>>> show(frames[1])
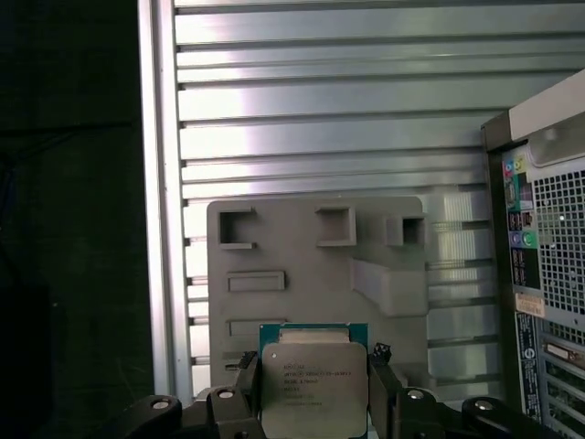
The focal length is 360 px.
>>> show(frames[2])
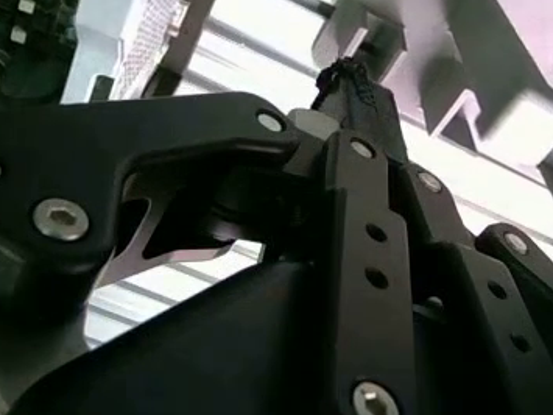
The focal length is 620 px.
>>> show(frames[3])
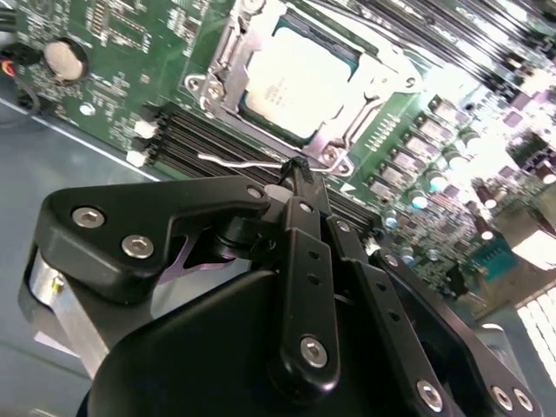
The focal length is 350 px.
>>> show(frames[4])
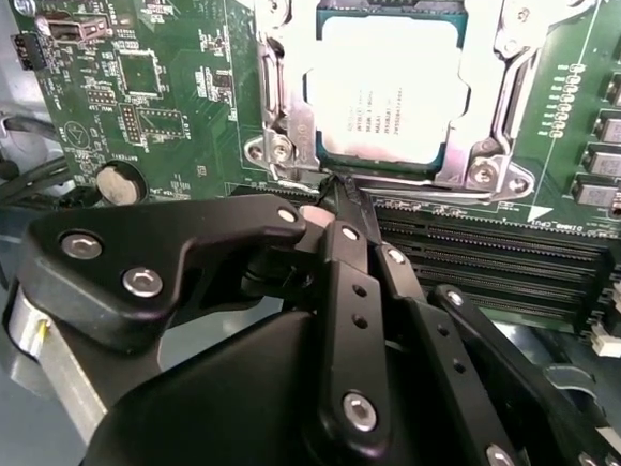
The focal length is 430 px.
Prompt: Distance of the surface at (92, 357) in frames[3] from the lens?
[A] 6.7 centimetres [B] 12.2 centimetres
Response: [A]

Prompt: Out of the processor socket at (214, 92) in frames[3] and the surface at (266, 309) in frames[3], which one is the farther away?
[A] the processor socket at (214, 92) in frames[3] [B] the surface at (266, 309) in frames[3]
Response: [A]

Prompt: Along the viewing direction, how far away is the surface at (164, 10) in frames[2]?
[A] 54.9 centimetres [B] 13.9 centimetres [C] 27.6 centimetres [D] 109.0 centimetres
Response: [C]

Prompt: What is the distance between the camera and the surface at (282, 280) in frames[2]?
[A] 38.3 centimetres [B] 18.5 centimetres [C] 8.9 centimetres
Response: [C]

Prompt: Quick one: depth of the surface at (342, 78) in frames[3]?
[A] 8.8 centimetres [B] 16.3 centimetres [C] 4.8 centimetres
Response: [B]

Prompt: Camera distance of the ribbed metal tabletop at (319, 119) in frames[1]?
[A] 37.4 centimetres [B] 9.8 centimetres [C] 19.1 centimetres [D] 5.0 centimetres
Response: [A]

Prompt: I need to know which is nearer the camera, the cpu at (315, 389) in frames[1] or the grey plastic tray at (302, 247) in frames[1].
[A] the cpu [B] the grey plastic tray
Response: [A]

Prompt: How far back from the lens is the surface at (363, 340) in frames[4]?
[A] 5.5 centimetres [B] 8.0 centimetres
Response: [B]

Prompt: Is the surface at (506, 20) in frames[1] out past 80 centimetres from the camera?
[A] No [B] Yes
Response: [A]

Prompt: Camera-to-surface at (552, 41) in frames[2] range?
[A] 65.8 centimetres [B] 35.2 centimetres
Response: [B]

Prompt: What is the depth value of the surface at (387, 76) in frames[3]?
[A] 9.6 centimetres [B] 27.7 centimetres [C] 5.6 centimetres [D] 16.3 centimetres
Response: [D]

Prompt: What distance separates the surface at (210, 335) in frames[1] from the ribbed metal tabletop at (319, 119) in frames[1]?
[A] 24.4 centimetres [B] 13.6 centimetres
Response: [A]

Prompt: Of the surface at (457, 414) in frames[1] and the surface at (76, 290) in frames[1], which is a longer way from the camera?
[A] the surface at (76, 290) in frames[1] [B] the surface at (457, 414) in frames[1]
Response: [A]

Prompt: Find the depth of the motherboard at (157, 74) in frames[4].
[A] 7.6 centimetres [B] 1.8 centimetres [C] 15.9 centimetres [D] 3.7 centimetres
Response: [C]

